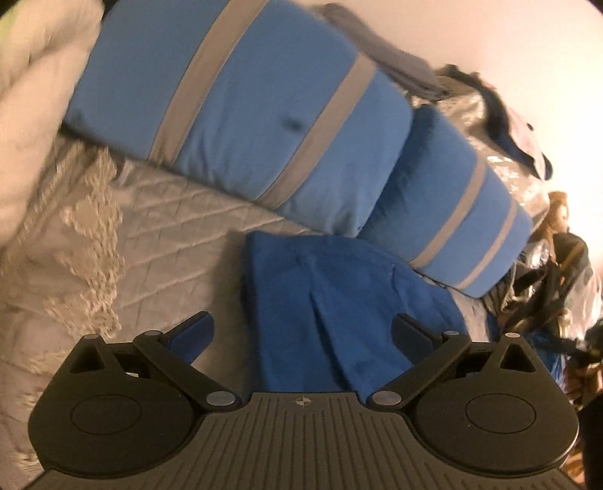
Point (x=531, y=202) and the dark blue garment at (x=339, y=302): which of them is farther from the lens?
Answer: Point (x=531, y=202)
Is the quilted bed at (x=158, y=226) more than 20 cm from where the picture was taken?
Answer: Yes
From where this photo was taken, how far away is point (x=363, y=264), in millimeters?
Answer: 465 mm
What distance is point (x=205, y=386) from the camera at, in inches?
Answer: 2.6 in
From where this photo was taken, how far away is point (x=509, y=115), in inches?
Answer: 20.5 in
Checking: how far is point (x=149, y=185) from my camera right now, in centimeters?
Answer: 36.9 cm
